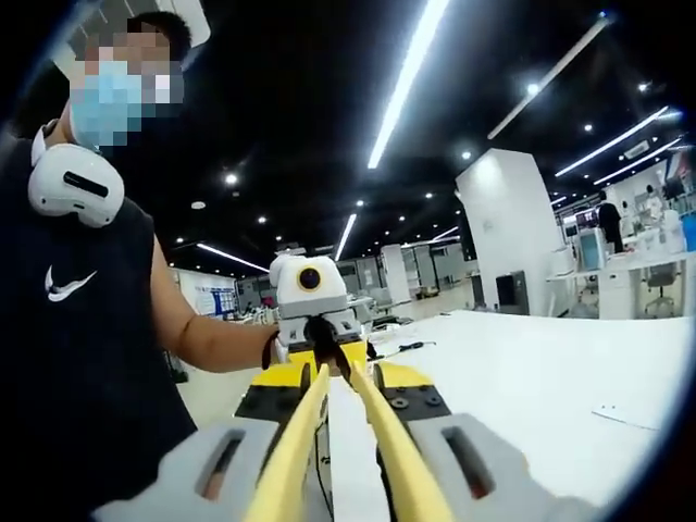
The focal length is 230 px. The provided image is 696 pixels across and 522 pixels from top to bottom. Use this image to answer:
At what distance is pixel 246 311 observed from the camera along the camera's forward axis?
17.959ft

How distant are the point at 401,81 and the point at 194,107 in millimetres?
1825

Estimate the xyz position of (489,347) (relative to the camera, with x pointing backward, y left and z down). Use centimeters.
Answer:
(-84.0, -66.2, 37.9)

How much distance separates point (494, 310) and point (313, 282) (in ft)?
10.941

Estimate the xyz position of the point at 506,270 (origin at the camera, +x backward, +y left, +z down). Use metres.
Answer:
(-2.541, -2.188, 0.083)

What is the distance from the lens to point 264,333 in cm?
33.0

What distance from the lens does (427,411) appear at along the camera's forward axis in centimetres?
6.4

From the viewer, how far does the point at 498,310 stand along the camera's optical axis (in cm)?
257.9

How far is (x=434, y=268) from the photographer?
549.6 centimetres

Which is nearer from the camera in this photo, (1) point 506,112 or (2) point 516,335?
(2) point 516,335

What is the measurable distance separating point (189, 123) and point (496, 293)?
4308 millimetres

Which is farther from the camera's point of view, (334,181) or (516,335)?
(334,181)

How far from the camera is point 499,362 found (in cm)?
66.3

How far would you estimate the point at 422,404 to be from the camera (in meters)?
0.069

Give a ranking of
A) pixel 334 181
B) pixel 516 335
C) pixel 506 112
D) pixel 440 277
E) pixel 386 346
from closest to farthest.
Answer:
pixel 516 335, pixel 386 346, pixel 506 112, pixel 334 181, pixel 440 277

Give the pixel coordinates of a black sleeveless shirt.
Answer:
[76,359]

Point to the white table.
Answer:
[545, 370]

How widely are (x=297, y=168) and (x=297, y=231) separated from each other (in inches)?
82.15

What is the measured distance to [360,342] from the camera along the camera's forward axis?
206 millimetres
